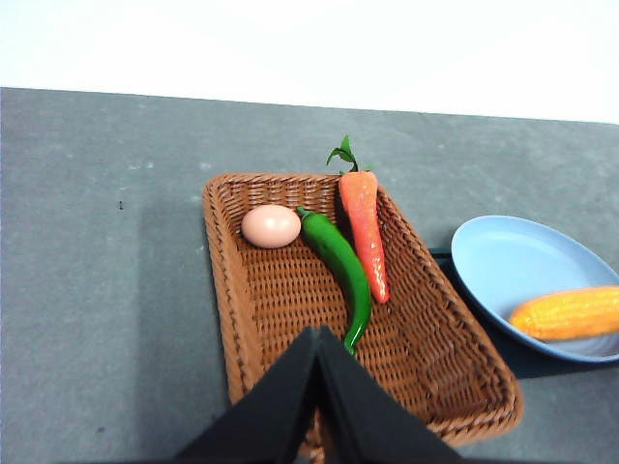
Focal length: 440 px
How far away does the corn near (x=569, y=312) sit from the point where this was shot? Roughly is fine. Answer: It's about 42 cm away.
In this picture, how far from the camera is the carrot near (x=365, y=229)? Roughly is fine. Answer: Estimated at 44 cm.
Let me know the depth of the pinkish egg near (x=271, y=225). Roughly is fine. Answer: The camera is 43 cm from the pinkish egg near (x=271, y=225).
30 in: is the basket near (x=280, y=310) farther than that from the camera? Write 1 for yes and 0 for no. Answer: 0
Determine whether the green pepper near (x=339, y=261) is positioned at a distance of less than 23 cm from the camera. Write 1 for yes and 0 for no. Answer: 0
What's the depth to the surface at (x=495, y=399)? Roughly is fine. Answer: The depth is 31 cm.
